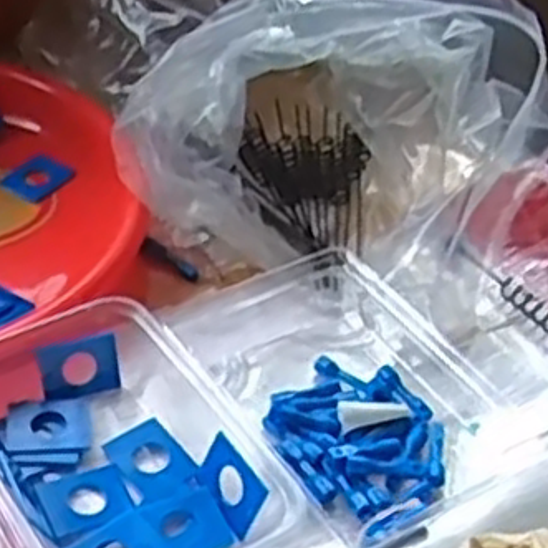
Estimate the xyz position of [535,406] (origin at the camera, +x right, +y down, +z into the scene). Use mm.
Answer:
(136, 69, 562)

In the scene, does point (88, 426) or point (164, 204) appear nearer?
point (88, 426)

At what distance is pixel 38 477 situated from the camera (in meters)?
0.486

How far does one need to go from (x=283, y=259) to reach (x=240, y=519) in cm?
18.7

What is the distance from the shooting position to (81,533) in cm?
46.7

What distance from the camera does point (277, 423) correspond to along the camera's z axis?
52.4 centimetres

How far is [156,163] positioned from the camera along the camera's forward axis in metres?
0.628

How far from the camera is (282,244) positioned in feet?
2.033

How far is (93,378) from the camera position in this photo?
0.536 metres

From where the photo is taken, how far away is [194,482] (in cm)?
49.5

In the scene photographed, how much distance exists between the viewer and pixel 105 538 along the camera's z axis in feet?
1.523

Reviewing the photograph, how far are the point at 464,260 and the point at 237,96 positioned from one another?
0.547 feet

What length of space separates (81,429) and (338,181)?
0.849ft

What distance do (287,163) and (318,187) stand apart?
0.035 meters

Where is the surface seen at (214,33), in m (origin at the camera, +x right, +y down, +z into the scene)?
(-0.036, -0.141, 0.626)

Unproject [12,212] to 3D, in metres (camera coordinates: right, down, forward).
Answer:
(-0.161, -0.038, 0.639)

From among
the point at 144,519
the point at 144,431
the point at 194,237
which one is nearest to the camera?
the point at 144,519

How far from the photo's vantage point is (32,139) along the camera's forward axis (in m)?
0.680

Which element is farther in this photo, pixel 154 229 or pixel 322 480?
pixel 154 229

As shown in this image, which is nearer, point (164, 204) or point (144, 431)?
point (144, 431)

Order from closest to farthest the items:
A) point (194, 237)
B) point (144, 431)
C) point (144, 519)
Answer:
point (144, 519), point (144, 431), point (194, 237)

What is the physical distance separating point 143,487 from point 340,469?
0.095 meters

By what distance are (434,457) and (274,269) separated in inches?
6.09
